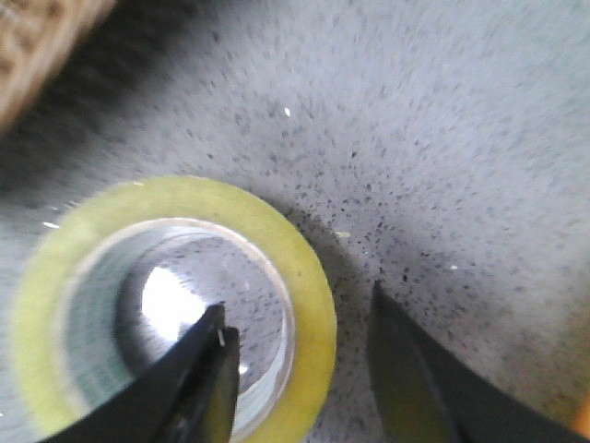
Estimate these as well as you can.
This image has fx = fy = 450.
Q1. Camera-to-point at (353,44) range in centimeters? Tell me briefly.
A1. Somewhere near 21.2 centimeters.

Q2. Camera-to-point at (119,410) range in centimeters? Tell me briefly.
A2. Somewhere near 7.0 centimeters.

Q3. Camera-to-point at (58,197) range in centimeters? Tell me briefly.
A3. Somewhere near 20.1 centimeters.

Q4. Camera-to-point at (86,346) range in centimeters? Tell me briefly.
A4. Somewhere near 16.5 centimeters.

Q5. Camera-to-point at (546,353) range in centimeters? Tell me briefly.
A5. Somewhere near 20.4 centimeters.

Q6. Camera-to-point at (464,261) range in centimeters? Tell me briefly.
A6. Somewhere near 20.7 centimeters.

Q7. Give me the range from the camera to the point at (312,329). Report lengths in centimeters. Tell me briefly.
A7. Estimated at 15.5 centimeters.

